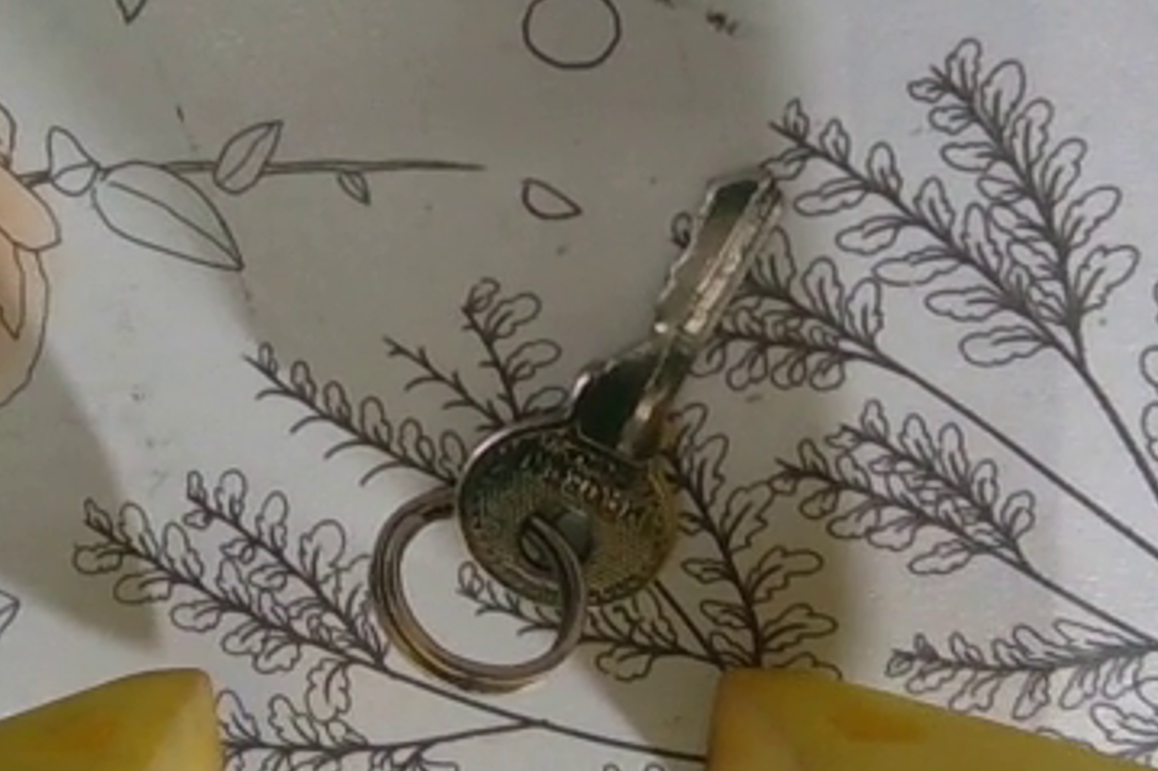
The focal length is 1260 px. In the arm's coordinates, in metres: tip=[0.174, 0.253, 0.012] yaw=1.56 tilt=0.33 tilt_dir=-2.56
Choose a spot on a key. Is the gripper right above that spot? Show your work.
Key: at (595, 479)
Where the gripper would land: (477, 720)
Error right in the image ≈ 0.009 m
Error up in the image ≈ 0.020 m
Image right, in the arm's axes = (cos(yaw), sin(yaw)) = (cos(1.56), sin(1.56)) = (0.011, 1.000)
Image up, in the arm's axes = (-sin(yaw), cos(yaw)) = (-1.000, 0.011)
Move = error right × image right + error up × image up = 0.009 × (0.011, 1.000) + 0.020 × (-1.000, 0.011) = (-0.020, 0.009) m
Goal = tip + move = (0.174, 0.253) + (-0.020, 0.009) = (0.154, 0.262) m
Length of the move = √((-0.020)² + 0.009²) = 0.022 m
Lined up (within 0.02 m)? 0.022 ≥ 0.02, so no
